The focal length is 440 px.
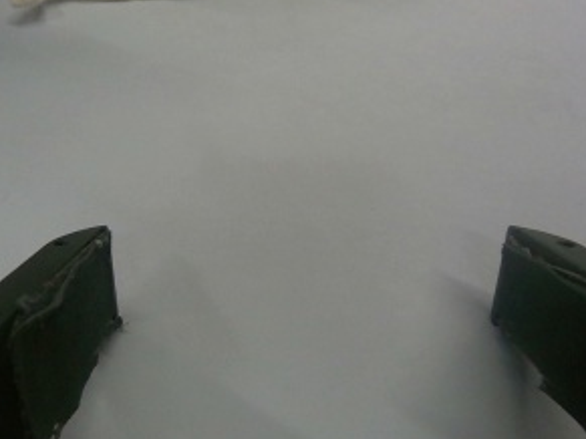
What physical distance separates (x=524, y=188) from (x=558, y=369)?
0.223 ft

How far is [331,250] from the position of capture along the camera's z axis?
0.375 feet

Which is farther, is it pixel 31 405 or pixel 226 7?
pixel 226 7

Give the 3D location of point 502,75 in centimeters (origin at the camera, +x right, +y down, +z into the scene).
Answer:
(7.6, -5.2, 16.4)

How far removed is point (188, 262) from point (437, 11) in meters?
0.156

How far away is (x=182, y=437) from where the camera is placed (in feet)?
0.283

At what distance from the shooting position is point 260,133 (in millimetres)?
139

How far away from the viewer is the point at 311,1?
192mm

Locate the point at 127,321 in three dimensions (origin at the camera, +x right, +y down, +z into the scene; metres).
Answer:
(-0.039, 0.024, 0.100)

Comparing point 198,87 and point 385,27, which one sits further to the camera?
point 385,27

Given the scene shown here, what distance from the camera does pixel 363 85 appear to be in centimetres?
15.7

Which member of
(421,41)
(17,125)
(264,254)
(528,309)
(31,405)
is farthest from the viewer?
(421,41)

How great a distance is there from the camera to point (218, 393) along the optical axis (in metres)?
0.092

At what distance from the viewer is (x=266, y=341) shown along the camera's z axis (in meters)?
0.099

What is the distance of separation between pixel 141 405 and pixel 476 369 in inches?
2.85

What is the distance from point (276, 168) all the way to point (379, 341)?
0.191 ft

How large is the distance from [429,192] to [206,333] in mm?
74

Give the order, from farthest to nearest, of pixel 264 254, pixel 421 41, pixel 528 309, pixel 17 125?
pixel 421 41, pixel 17 125, pixel 264 254, pixel 528 309

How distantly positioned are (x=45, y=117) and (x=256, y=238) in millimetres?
85

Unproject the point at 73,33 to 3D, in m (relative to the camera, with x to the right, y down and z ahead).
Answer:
(-0.088, -0.075, 0.169)

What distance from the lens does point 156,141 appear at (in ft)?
0.443

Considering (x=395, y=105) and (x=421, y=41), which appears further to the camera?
(x=421, y=41)

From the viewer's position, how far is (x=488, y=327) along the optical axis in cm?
10.4
